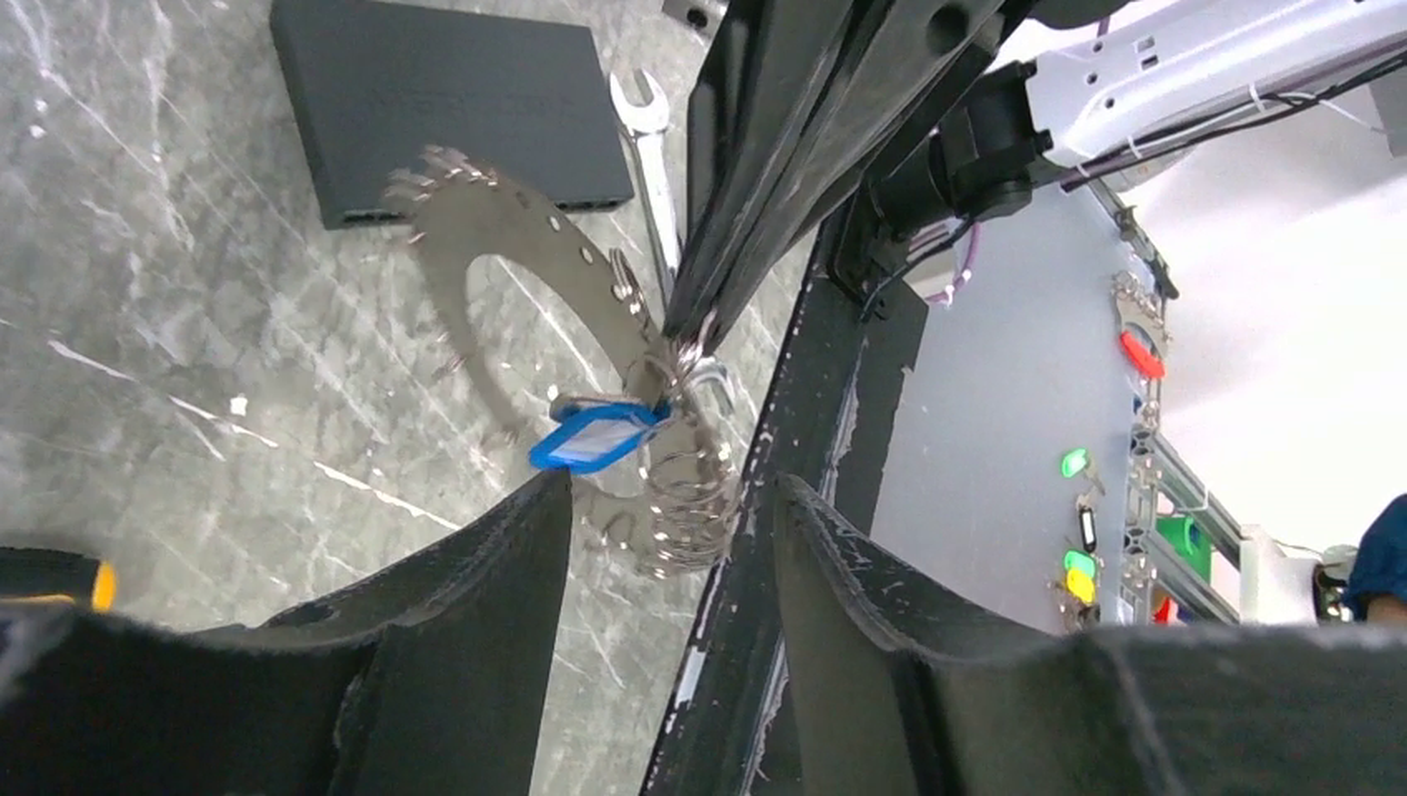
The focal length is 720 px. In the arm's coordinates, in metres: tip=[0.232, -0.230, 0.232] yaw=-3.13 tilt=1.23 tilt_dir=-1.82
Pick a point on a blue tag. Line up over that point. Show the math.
Blue tag: pixel (603, 430)
Going straight down, the gripper lands at: (400, 538)
Offset right in the image ≈ -0.005 m (as if seen from straight overhead; perspective puts the point's pixel right of the landing spot)
Offset up in the image ≈ 0.015 m
Image right, in the arm's axes = (cos(yaw), sin(yaw)) = (cos(-3.13), sin(-3.13)) = (-1.000, -0.012)
Image up, in the arm's axes = (-sin(yaw), cos(yaw)) = (0.012, -1.000)
Move = offset right × image right + offset up × image up = -0.005 × (-1.000, -0.012) + 0.015 × (0.012, -1.000) = (0.005, -0.015) m
New position = tip + move = (0.232, -0.230) + (0.005, -0.015) = (0.237, -0.245) m
Distance to move = √(0.005² + (-0.015)²) = 0.016 m
Lined up to begin with (within 0.02 m)? 0.016 < 0.02, so yes
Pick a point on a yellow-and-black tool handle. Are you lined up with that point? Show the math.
Yellow-and-black tool handle: pixel (45, 576)
Going straight down, the gripper lands at: (400, 538)
Offset right in the image ≈ -0.115 m
Offset up in the image ≈ -0.020 m
Image right, in the arm's axes = (cos(yaw), sin(yaw)) = (cos(-3.13), sin(-3.13)) = (-1.000, -0.012)
Image up, in the arm's axes = (-sin(yaw), cos(yaw)) = (0.012, -1.000)
Move = offset right × image right + offset up × image up = -0.115 × (-1.000, -0.012) + (-0.020) × (0.012, -1.000) = (0.115, 0.021) m
New position = tip + move = (0.232, -0.230) + (0.115, 0.021) = (0.347, -0.209) m
Distance to move = √(0.115² + 0.021²) = 0.117 m
Lined up (within 0.02 m)? 0.117 ≥ 0.02, so no
